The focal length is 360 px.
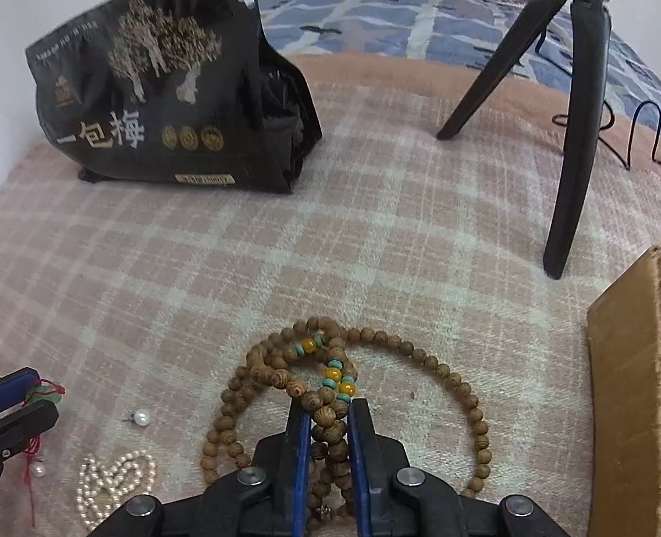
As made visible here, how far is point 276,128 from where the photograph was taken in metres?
0.19

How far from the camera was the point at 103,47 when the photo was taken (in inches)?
6.59

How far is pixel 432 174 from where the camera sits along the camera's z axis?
0.23m

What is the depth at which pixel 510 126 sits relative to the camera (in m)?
0.26

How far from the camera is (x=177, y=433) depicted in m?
0.14

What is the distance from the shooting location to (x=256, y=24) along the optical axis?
0.14m

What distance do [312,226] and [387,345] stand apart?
0.276 feet

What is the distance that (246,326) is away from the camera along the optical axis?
0.566ft

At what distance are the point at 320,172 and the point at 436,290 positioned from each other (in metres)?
0.11

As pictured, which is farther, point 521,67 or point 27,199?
point 521,67

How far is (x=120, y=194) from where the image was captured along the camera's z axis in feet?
0.82

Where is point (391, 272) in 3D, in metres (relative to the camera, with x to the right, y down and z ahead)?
(0.032, 0.002, 0.184)

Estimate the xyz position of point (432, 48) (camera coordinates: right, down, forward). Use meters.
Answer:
(0.137, -0.302, 0.405)

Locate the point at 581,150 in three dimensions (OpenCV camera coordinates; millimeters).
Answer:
(130, -66, 146)

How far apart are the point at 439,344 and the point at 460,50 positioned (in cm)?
43.6

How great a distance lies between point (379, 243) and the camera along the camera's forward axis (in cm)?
19.5

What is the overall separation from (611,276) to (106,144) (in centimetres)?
36.7

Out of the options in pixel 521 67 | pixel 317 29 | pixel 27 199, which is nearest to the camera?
pixel 27 199

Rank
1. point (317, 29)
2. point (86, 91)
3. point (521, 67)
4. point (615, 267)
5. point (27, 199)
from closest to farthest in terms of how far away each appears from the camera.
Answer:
1. point (615, 267)
2. point (86, 91)
3. point (27, 199)
4. point (521, 67)
5. point (317, 29)

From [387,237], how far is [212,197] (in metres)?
0.12

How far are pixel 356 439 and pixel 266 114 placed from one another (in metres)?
0.17

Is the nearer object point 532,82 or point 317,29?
point 532,82
